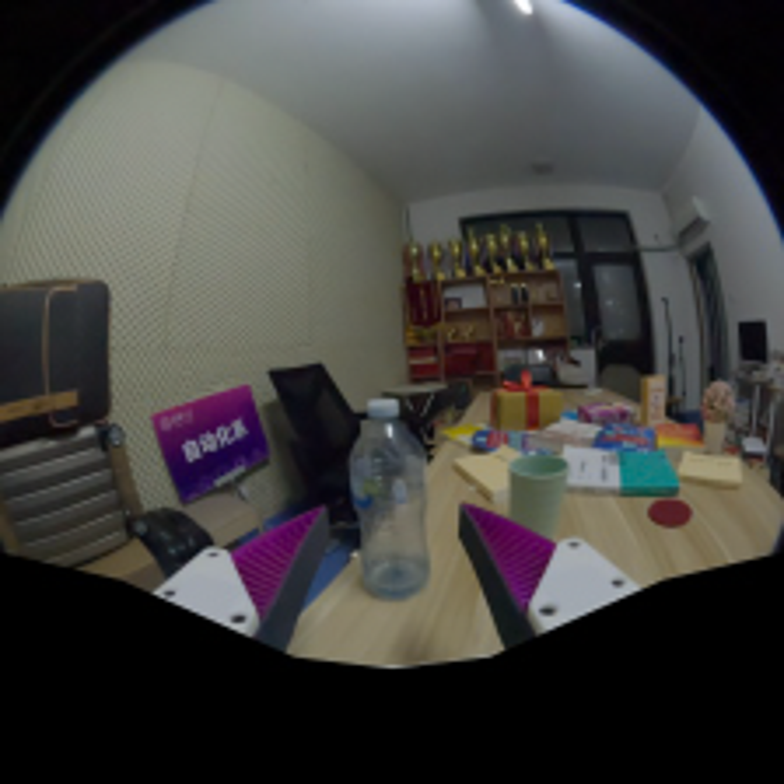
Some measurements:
As seen in the photo, which lies farther from the camera: the light green cup or the small purple sign? -> The small purple sign.
Edge to edge, how wide is the bottle? Roughly is fine. -> ~66 millimeters.
So how far away from us is the bottle in this picture? Roughly is fine. -> ~265 millimeters.
Work out how far the bottle at column 386, row 467 is from the small purple sign at column 204, row 439. Roughly is fine. -> ~1281 millimeters.
